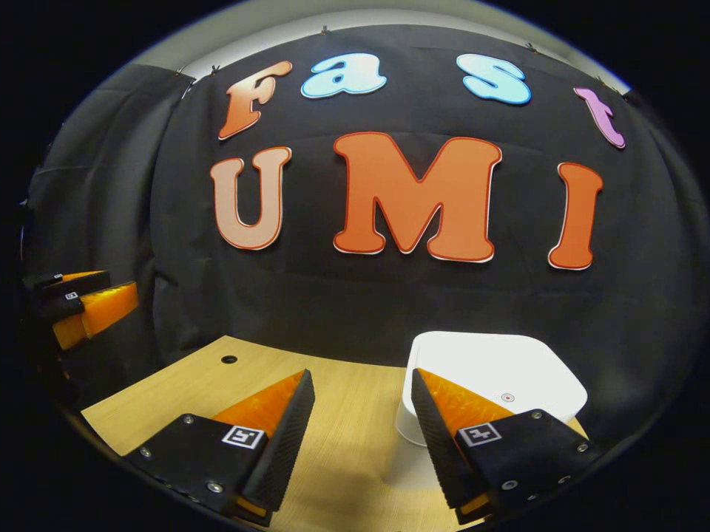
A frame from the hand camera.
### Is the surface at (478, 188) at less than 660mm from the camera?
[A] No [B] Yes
[B] Yes

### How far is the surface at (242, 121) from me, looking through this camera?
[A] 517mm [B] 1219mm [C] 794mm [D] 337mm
[A] 517mm

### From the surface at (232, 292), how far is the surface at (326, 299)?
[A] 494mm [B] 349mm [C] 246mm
[B] 349mm

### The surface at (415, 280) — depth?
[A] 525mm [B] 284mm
[A] 525mm

